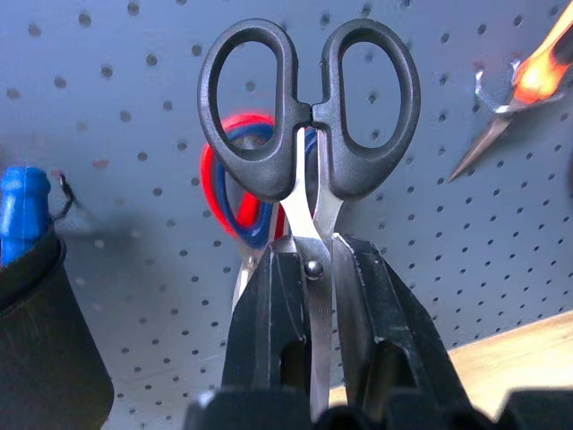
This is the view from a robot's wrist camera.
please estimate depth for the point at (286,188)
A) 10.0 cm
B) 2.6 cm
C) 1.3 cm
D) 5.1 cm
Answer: A
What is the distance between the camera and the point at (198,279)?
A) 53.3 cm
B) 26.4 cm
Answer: B
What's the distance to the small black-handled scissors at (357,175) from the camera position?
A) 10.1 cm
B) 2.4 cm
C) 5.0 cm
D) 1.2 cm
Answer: A
